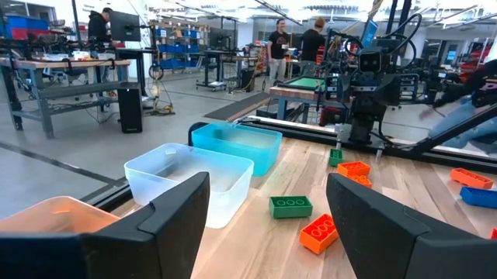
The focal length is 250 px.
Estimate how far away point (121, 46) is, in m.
3.310
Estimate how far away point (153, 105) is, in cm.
393.6
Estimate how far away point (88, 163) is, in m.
2.278
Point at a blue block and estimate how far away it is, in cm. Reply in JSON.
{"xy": [477, 197], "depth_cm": 46.0}
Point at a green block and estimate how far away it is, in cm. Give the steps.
Position in the image: (287, 206)
Endpoints: (269, 207), (311, 206)
Size in pixels = sqrt((311 - 269)^2 + (207 - 206)^2) = 42 px
True size ≈ 6.6 cm
Distance from the camera = focal length * true size / size in pixels = 250 * 6.6 / 42 = 39.3 cm
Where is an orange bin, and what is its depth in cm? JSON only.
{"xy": [60, 214], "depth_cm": 30.6}
